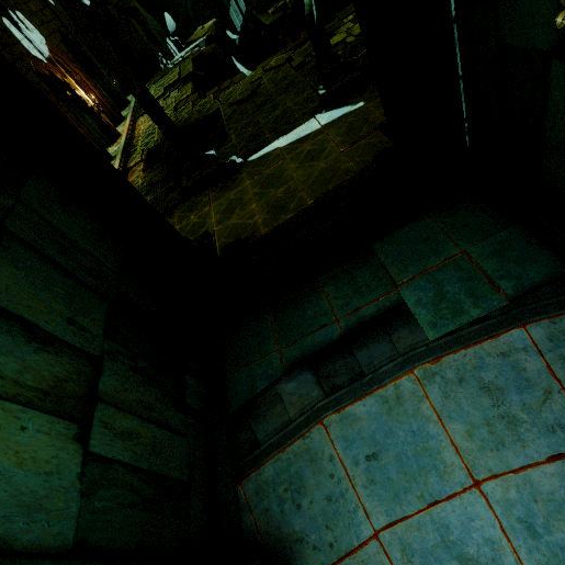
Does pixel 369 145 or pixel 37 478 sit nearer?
pixel 37 478

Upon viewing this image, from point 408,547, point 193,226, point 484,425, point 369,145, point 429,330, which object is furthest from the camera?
point 193,226

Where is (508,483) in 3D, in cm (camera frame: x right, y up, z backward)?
(167, -149, -242)

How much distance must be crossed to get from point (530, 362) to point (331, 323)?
1997mm

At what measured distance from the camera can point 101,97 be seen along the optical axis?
865 inches

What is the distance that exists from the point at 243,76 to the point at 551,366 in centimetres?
1857

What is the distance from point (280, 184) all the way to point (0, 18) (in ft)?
55.6

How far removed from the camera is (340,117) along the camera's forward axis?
860 cm

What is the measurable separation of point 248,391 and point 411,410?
74.6 inches

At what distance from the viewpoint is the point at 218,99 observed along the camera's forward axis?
17301mm

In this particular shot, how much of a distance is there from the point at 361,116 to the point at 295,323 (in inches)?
230

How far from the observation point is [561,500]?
2226 mm

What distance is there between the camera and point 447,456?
2.71 metres

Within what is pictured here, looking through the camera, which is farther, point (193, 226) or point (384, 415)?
point (193, 226)

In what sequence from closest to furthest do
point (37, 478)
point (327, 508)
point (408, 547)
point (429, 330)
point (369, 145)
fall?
point (37, 478) → point (408, 547) → point (327, 508) → point (429, 330) → point (369, 145)

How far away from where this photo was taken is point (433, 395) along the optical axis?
3054 mm

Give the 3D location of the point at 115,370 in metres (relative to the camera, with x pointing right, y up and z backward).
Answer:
(-1.46, -0.78, -3.10)

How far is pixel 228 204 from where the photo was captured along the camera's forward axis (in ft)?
28.8

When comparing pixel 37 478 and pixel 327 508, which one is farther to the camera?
pixel 327 508

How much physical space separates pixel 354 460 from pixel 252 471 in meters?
1.09

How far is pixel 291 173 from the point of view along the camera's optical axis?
8.21m

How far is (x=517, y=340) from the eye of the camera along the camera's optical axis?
9.84ft

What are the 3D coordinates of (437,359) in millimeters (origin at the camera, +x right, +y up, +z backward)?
(1481, -738, -3241)
